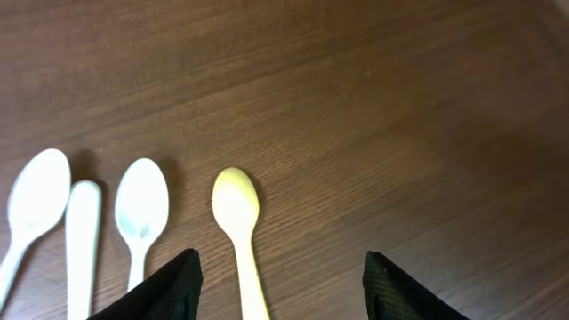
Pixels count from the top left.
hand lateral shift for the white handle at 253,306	2.0 centimetres left
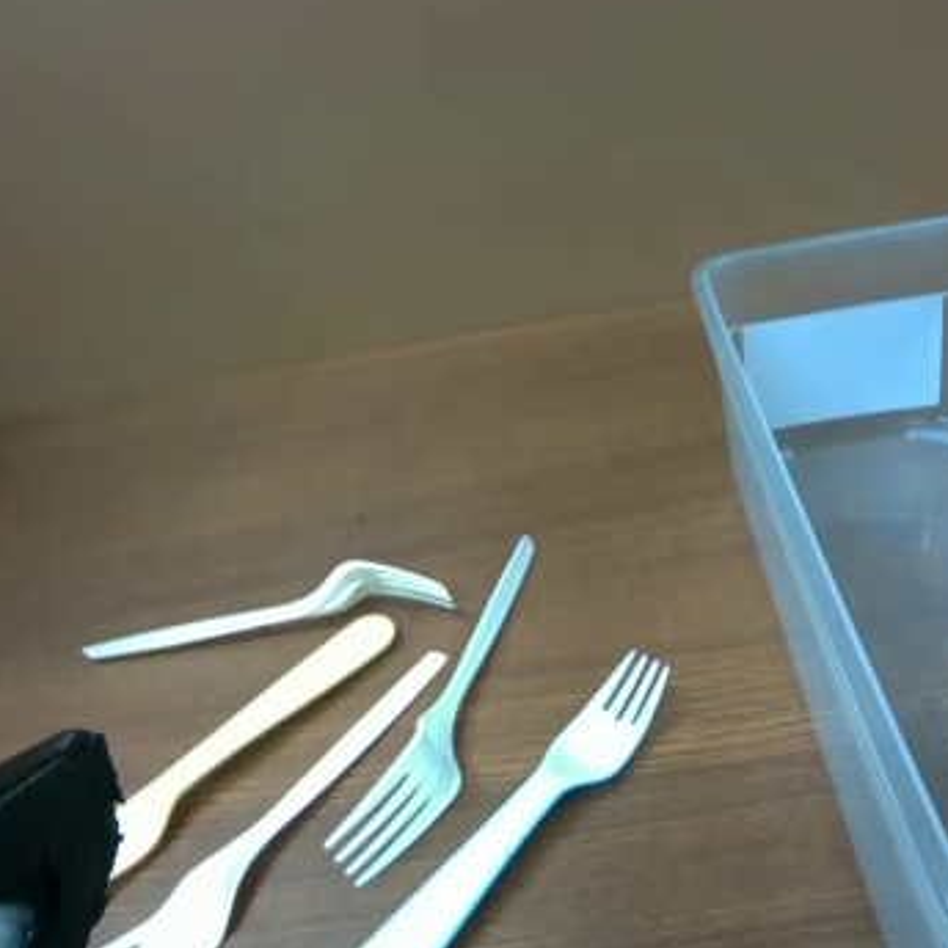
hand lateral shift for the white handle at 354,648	7.9 centimetres left
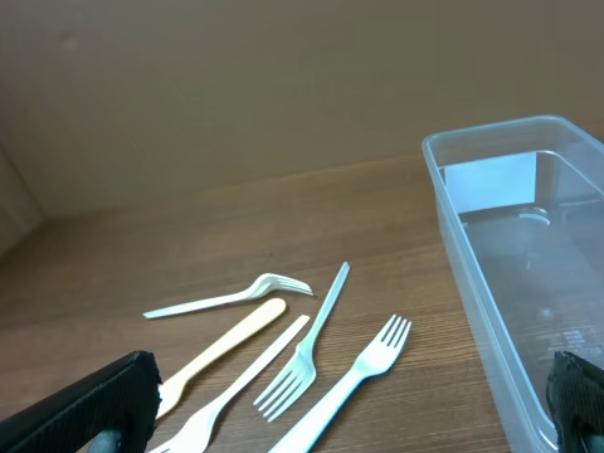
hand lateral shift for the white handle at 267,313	7.9 centimetres left
